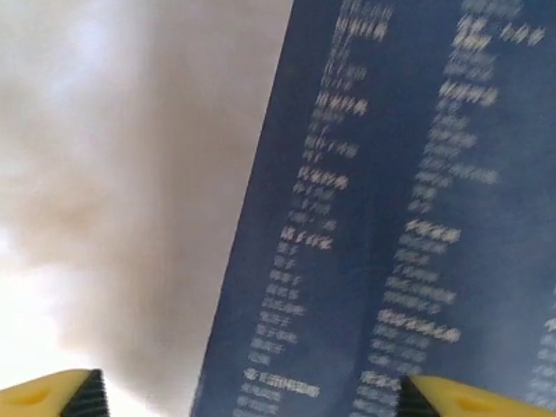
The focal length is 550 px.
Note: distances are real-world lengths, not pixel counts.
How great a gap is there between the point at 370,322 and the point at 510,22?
0.222 feet

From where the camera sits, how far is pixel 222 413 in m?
0.121

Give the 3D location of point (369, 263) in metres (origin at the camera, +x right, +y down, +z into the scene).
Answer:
(0.019, 0.012, 0.117)

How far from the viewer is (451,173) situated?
0.375 ft

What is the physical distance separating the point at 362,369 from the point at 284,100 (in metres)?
0.060

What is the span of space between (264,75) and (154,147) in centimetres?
4.5

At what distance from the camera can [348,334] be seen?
117 millimetres

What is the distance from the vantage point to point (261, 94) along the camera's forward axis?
7.11 inches

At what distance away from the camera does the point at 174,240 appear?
0.566 ft

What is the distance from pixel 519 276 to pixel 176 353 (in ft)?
0.365

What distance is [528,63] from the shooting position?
0.366 ft

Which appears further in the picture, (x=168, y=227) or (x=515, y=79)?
(x=168, y=227)

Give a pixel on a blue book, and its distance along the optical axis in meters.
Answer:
[479, 211], 0.114 meters

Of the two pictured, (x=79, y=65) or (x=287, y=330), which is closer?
(x=287, y=330)

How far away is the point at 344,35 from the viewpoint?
4.56 inches

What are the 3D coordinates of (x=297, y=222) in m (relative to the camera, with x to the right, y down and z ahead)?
(0.004, 0.003, 0.118)

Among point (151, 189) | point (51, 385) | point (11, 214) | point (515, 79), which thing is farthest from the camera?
point (151, 189)

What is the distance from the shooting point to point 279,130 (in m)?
0.118
